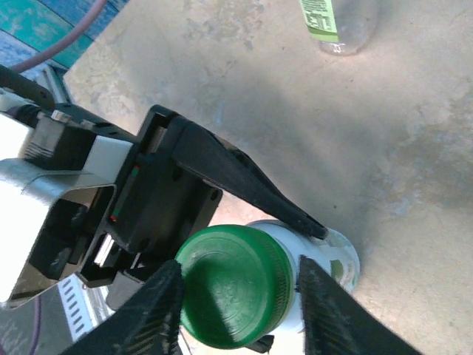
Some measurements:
Query: How much further along its pointing direction must the tool tip go to reach the level of the white bottle at 342,24?
A: 292mm
B: 583mm
C: 73mm
D: 146mm
Result: A
Query: Work out how far left or right the white bottle at 342,24 is from the claw.
A: left by 112mm
B: right by 112mm
Result: B
Query: From the wrist camera's point of view, how high or low is the green cap relative to the gripper's aim (mm)? Roughly is fine.
Result: Up by 2mm
Query: In its own camera frame, must the tool tip rise or drop to point straight at the white bottle at 342,24?
A: down
B: up
Result: B
